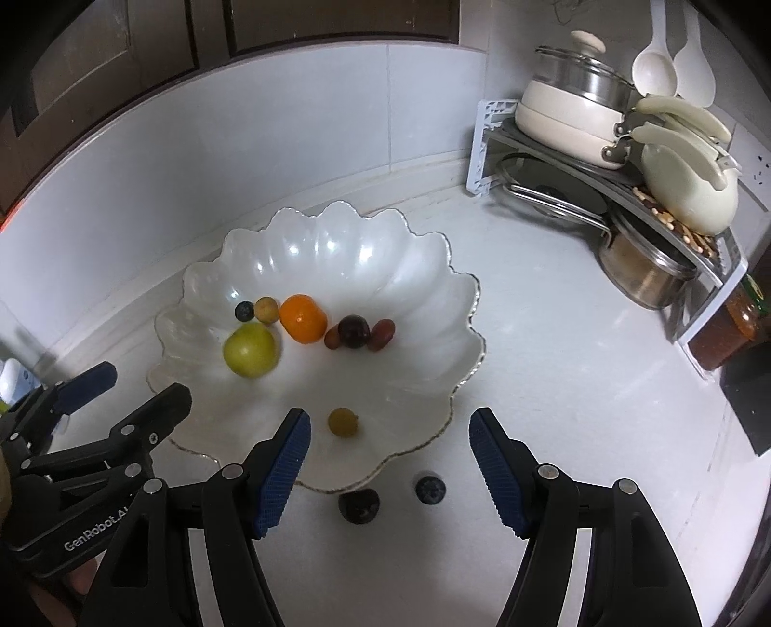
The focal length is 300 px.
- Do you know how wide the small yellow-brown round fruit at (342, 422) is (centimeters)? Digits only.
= 2.4
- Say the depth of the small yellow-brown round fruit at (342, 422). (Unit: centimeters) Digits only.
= 21.8
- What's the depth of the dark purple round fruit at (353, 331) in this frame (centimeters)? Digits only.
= 24.7
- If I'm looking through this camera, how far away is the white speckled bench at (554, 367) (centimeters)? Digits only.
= 26.1
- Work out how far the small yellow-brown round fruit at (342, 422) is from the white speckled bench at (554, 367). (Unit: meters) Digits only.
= 0.207
